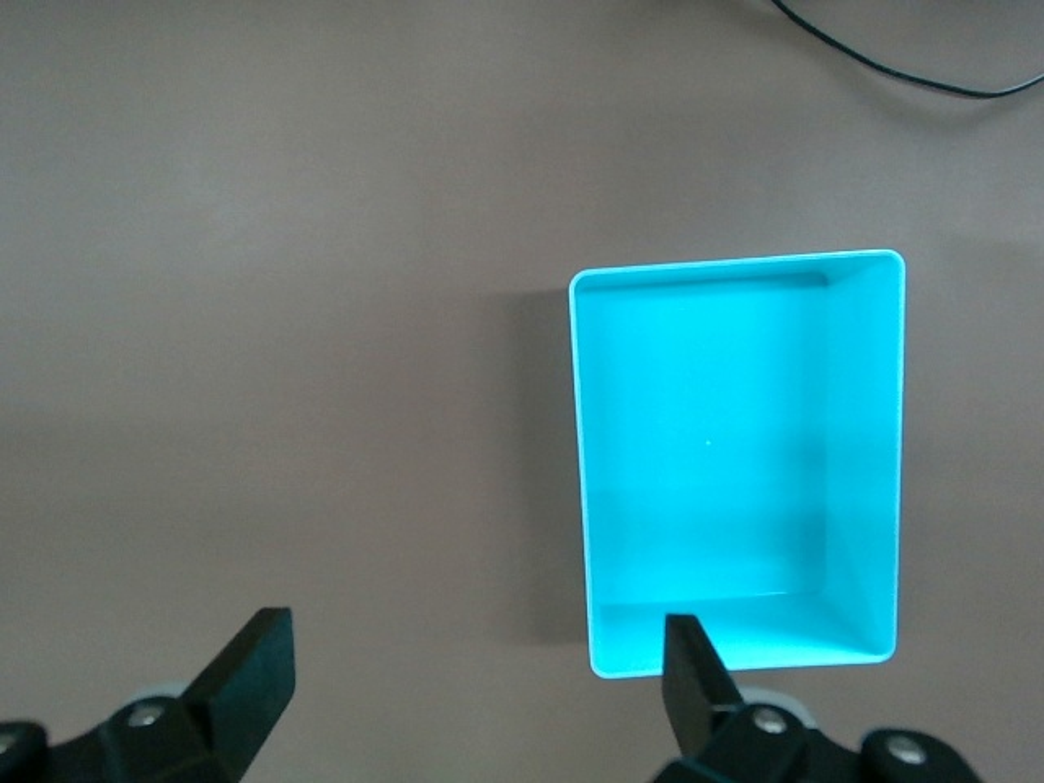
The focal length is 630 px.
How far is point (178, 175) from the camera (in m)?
0.549
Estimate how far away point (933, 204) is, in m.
0.543
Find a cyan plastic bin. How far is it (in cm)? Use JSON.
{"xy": [738, 382], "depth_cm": 56.7}
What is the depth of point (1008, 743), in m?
0.616
